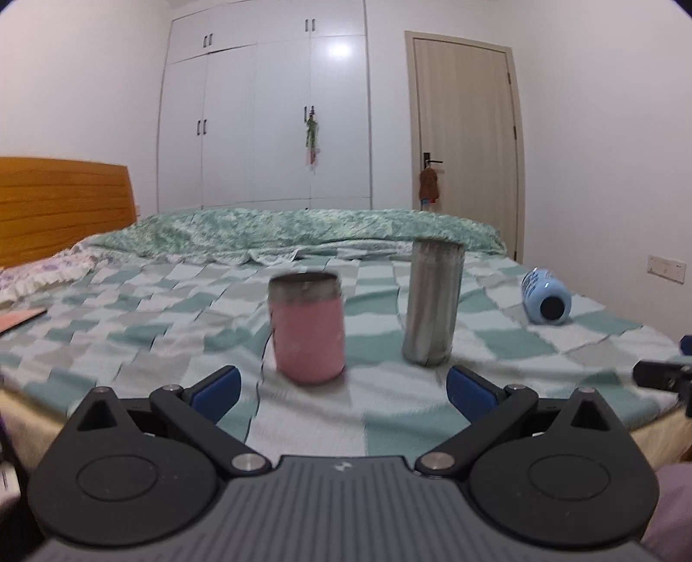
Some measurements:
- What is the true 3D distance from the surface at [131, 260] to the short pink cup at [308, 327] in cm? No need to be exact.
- about 111 centimeters
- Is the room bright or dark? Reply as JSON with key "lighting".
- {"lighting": "bright"}
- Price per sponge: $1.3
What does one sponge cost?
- One sponge costs $1.3.
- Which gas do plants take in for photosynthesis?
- Carbon dioxide
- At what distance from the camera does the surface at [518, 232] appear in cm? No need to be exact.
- about 230 centimeters
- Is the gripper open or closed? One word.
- Open
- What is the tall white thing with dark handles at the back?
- It is a wardrobe.
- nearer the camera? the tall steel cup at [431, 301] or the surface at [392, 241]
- the tall steel cup at [431, 301]
